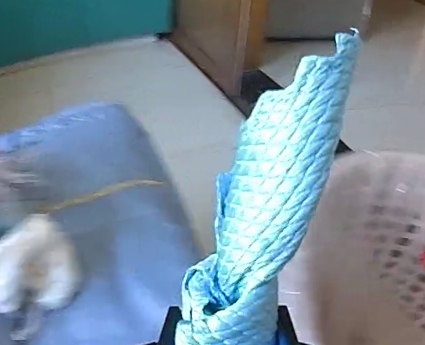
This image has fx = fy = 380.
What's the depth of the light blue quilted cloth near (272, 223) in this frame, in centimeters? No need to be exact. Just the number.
9
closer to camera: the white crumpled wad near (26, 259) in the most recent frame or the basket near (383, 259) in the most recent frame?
white crumpled wad
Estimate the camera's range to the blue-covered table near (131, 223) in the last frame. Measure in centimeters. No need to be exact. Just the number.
29
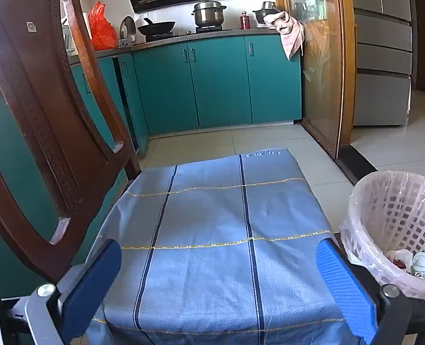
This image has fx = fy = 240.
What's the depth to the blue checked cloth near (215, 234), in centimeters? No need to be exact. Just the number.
38
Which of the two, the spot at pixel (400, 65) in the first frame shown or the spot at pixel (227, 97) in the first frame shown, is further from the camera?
spot at pixel (400, 65) in the first frame shown
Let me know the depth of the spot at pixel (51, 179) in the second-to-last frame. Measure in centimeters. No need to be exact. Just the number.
33
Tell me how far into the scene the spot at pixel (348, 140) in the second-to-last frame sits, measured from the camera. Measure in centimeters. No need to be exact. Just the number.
119
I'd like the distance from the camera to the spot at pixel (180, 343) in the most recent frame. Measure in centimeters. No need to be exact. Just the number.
27
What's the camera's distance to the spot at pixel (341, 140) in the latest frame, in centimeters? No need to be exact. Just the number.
127
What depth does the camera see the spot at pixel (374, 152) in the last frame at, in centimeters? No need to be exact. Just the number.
137
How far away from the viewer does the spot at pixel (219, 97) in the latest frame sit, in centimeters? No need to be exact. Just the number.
175
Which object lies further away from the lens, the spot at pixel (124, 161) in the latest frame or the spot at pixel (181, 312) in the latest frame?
spot at pixel (124, 161) in the latest frame
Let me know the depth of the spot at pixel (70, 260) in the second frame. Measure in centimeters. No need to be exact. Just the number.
28
